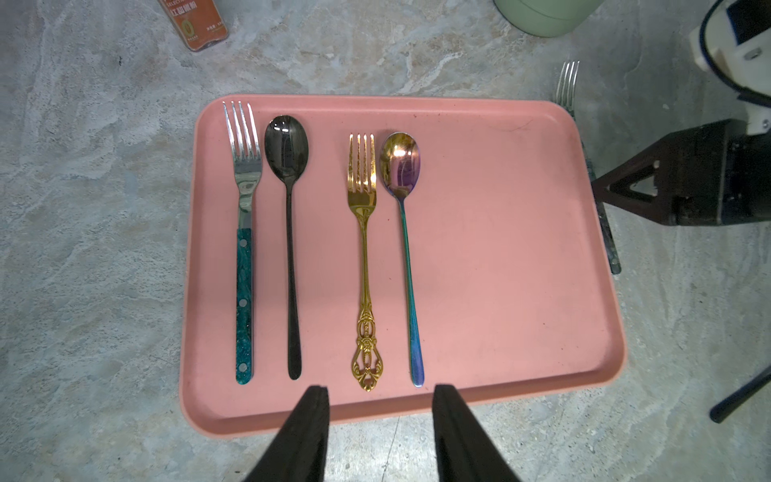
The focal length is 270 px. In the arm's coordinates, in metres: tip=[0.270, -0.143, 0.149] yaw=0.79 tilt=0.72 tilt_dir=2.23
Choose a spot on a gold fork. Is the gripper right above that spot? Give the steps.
Gold fork: pixel (362, 176)
Spot straight below the gripper: (363, 349)
Gap right in the picture ≈ -0.002 m
Gap up in the picture ≈ 0.147 m
Picture right, in the arm's axes = (cos(yaw), sin(yaw)) = (cos(0.79), sin(0.79)) = (0.704, 0.710)
Picture up, in the arm's axes = (-sin(yaw), cos(yaw)) = (-0.710, 0.704)
Move = gap right × picture right + gap up × picture up = -0.002 × (0.704, 0.710) + 0.147 × (-0.710, 0.704) = (-0.106, 0.102) m
Target = tip + move = (0.270, -0.143) + (-0.106, 0.102) = (0.164, -0.041) m
Length of the move = √((-0.106)² + 0.102²) = 0.147 m
Lined up (within 0.02 m)? 0.147 ≥ 0.02, so no
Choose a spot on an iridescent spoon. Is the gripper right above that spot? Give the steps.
Iridescent spoon: pixel (400, 154)
Spot straight below the gripper: (363, 349)
Gap right in the picture ≈ 0.032 m
Gap up in the picture ≈ 0.165 m
Picture right, in the arm's axes = (cos(yaw), sin(yaw)) = (cos(0.79), sin(0.79)) = (0.704, 0.710)
Picture up, in the arm's axes = (-sin(yaw), cos(yaw)) = (-0.710, 0.704)
Move = gap right × picture right + gap up × picture up = 0.032 × (0.704, 0.710) + 0.165 × (-0.710, 0.704) = (-0.095, 0.139) m
Target = tip + move = (0.270, -0.143) + (-0.095, 0.139) = (0.175, -0.004) m
Length of the move = √((-0.095)² + 0.139²) = 0.168 m
Lined up (within 0.02 m)? 0.168 ≥ 0.02, so no
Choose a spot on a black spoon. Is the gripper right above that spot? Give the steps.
Black spoon: pixel (285, 133)
Spot straight below the gripper: (363, 349)
Gap right in the picture ≈ -0.073 m
Gap up in the picture ≈ 0.175 m
Picture right, in the arm's axes = (cos(yaw), sin(yaw)) = (cos(0.79), sin(0.79)) = (0.704, 0.710)
Picture up, in the arm's axes = (-sin(yaw), cos(yaw)) = (-0.710, 0.704)
Move = gap right × picture right + gap up × picture up = -0.073 × (0.704, 0.710) + 0.175 × (-0.710, 0.704) = (-0.176, 0.071) m
Target = tip + move = (0.270, -0.143) + (-0.176, 0.071) = (0.094, -0.072) m
Length of the move = √((-0.176)² + 0.071²) = 0.190 m
Lined up (within 0.02 m)? 0.190 ≥ 0.02, so no
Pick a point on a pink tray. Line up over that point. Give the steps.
Pink tray: pixel (520, 317)
Spot straight below the gripper: (363, 349)
Gap right in the picture ≈ 0.146 m
Gap up in the picture ≈ 0.024 m
Picture right, in the arm's axes = (cos(yaw), sin(yaw)) = (cos(0.79), sin(0.79)) = (0.704, 0.710)
Picture up, in the arm's axes = (-sin(yaw), cos(yaw)) = (-0.710, 0.704)
Move = gap right × picture right + gap up × picture up = 0.146 × (0.704, 0.710) + 0.024 × (-0.710, 0.704) = (0.086, 0.121) m
Target = tip + move = (0.270, -0.143) + (0.086, 0.121) = (0.356, -0.022) m
Length of the move = √(0.086² + 0.121²) = 0.148 m
Lined up before the move (within 0.02 m)? 0.148 ≥ 0.02, so no
